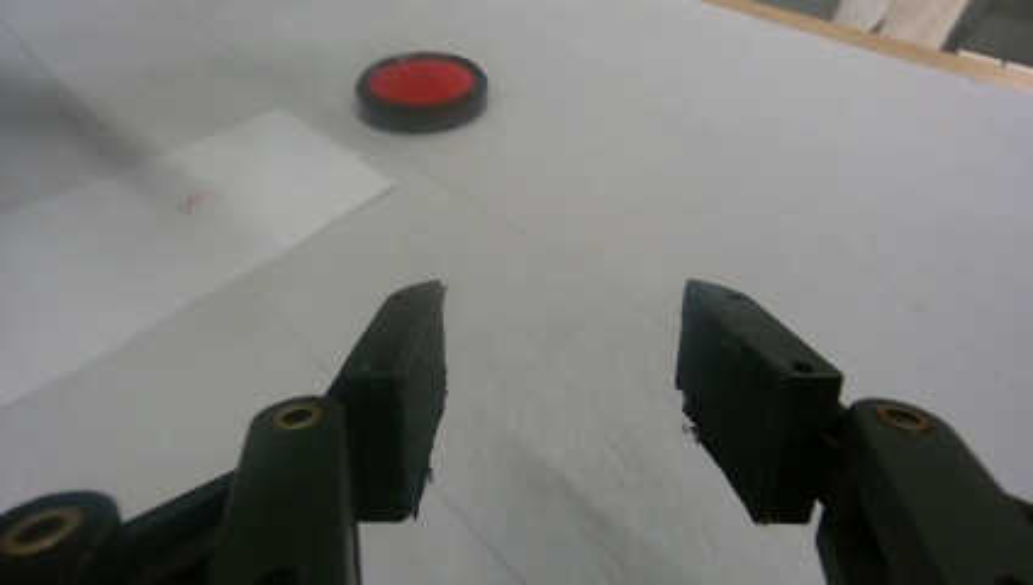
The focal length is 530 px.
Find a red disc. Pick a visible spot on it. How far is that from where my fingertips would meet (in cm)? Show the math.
Where the fingertips would meet: pixel (557, 322), depth ≈ 11.2 cm
Red disc: pixel (425, 79), depth ≈ 28.0 cm
Ahead = object depth − fingertip depth = 28.0 − 11.2 = 16.8 cm
Right of the fingertips ≈ -5.7 cm
Down from the fingertips ≈ -11.9 cm
Total distance = √(ahead² + right² + down²) = √(16.8² + (-5.7)² + (-11.9)²) = 21.4 cm
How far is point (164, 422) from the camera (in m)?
0.153
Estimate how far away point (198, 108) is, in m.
0.279
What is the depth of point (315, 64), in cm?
31.8
